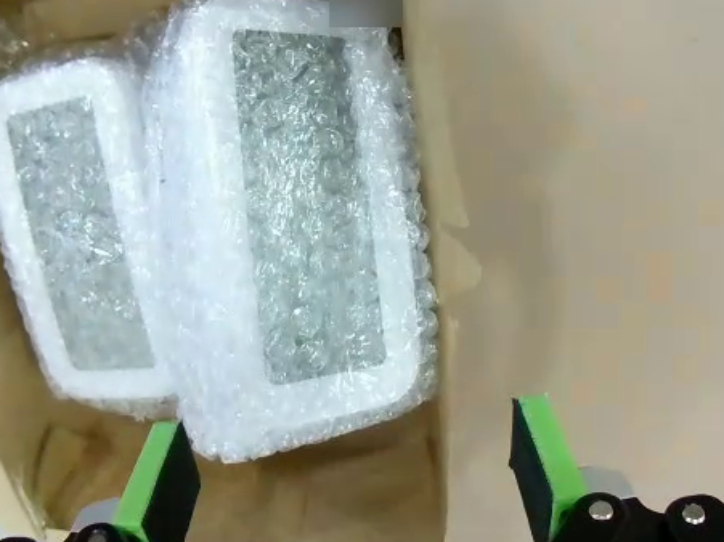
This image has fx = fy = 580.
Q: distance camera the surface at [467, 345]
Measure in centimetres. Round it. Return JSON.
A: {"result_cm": 27}
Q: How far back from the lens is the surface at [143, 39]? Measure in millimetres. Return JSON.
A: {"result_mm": 191}
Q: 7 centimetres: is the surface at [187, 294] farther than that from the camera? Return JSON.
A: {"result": true}
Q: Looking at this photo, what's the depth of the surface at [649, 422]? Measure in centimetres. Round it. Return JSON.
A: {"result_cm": 28}
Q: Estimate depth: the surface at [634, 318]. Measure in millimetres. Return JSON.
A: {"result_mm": 261}
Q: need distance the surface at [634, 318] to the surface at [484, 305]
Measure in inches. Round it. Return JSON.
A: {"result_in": 3}
